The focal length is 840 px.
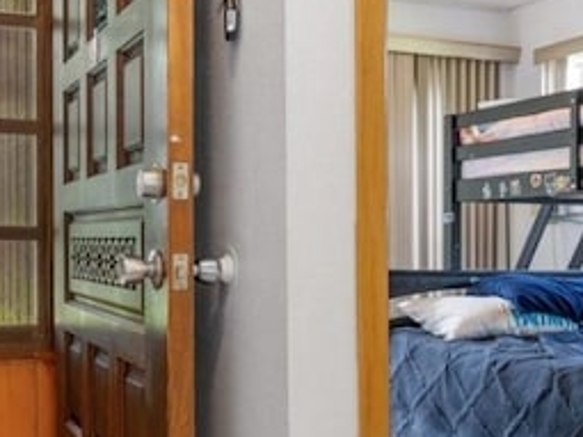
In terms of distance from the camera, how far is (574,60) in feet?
19.7

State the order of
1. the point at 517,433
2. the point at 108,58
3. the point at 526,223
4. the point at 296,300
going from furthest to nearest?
the point at 526,223 > the point at 517,433 > the point at 108,58 > the point at 296,300

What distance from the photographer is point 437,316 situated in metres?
3.88

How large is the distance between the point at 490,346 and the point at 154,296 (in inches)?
91.0

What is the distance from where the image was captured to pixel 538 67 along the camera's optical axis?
6.19m

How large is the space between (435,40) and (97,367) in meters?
4.70

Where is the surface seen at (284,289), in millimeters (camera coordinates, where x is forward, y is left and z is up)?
(1259, 13, -106)

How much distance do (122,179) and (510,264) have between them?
5.02 meters

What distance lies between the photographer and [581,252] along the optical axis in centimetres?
536

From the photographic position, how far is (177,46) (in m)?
1.33

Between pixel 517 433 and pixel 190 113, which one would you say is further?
pixel 517 433

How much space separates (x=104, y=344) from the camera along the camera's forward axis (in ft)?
5.66

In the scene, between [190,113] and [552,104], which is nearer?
[190,113]

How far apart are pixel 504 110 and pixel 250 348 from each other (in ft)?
11.9

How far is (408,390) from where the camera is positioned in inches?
143

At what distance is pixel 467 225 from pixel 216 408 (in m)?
4.78

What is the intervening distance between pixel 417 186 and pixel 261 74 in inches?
183

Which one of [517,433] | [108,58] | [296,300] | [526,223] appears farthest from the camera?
[526,223]

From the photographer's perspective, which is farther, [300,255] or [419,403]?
[419,403]

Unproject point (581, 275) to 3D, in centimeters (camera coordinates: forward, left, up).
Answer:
(474, -152, -31)

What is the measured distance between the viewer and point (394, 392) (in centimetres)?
374

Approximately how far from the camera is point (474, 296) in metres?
4.12

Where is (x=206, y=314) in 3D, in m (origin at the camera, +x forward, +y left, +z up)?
(1.55, 0.16, -0.18)
